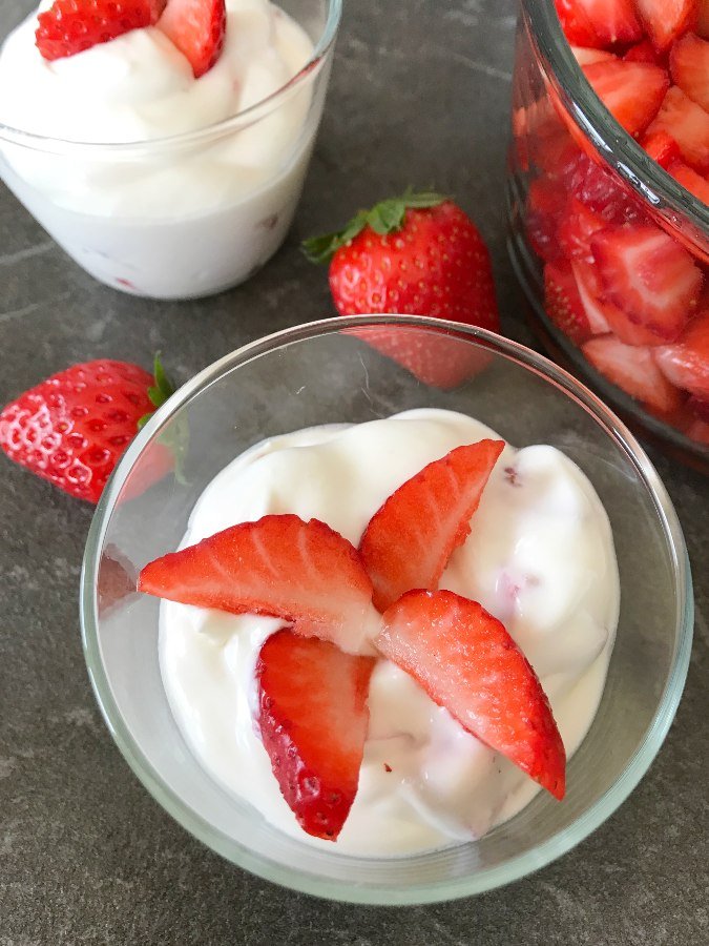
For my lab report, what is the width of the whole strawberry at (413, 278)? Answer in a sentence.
It's about 0.035 m across.

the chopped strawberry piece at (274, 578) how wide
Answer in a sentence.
It measures about 0.015 m.

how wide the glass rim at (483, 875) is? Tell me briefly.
Around 0.092 m, I'd say.

